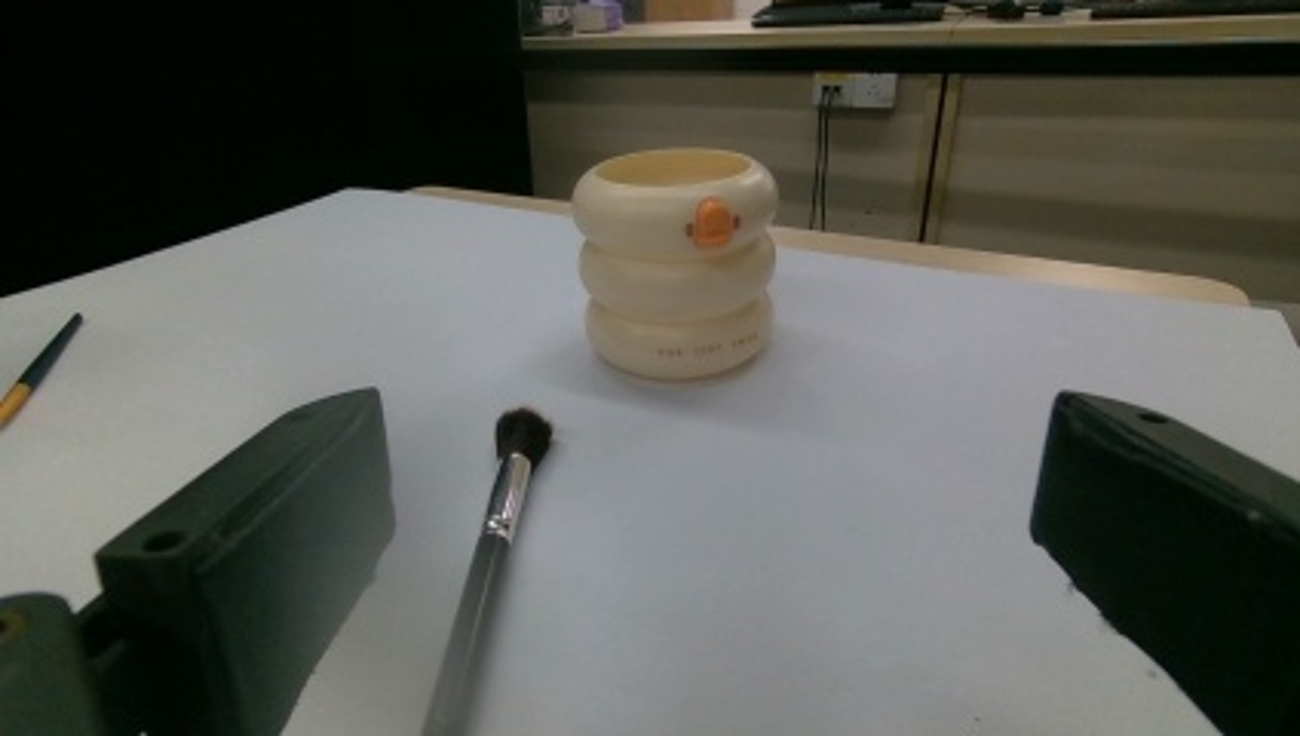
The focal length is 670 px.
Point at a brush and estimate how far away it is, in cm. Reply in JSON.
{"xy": [522, 424], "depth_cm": 29.3}
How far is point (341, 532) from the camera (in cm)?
7.5
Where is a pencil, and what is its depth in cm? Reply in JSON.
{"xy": [38, 369], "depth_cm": 38.7}
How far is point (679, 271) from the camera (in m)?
0.314
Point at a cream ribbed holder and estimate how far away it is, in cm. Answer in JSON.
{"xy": [676, 207], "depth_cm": 29.8}
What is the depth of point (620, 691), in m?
0.197
